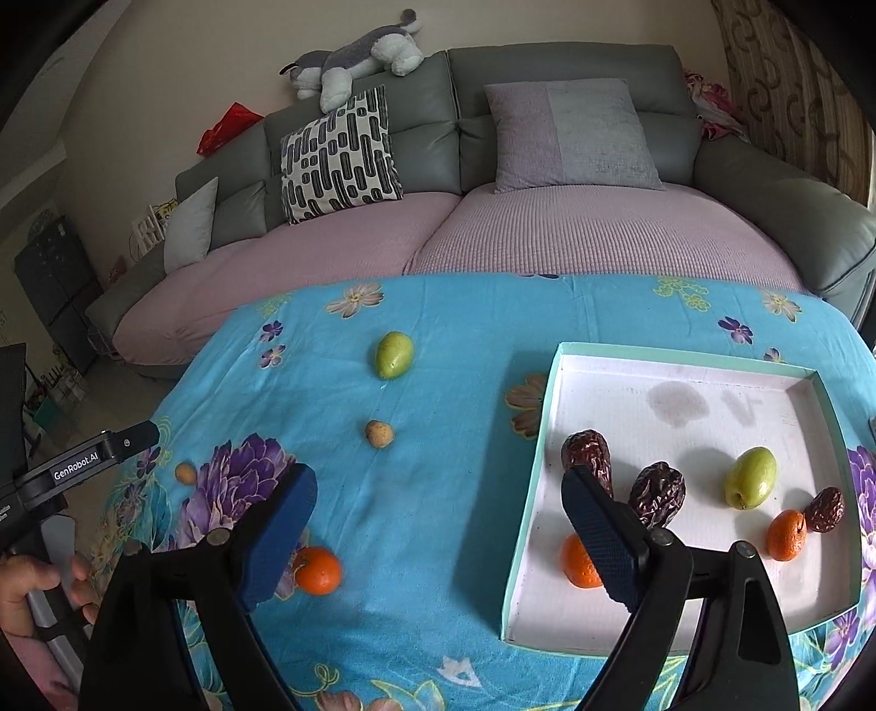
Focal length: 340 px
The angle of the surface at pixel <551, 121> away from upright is 45 deg.
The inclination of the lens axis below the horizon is 41 deg.
